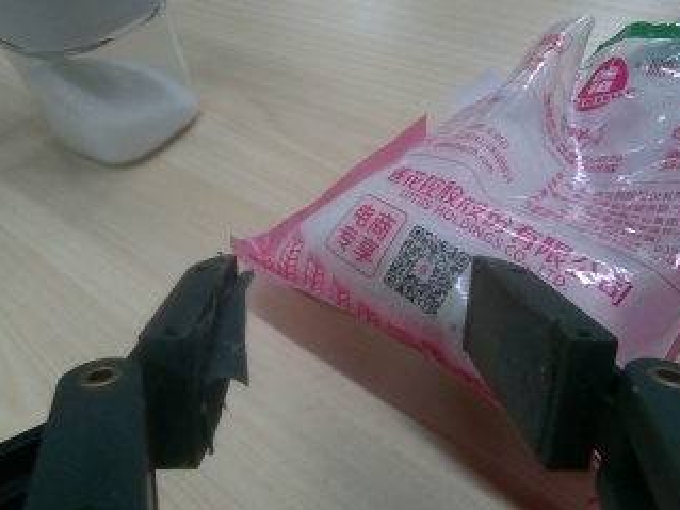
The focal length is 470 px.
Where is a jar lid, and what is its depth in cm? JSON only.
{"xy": [43, 26], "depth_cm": 19.4}
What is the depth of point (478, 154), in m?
0.151
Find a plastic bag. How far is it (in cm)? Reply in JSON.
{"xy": [585, 178], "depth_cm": 16.1}
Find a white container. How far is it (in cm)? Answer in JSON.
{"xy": [92, 48], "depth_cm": 20.7}
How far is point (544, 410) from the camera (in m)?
0.072
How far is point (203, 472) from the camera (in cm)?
15.2
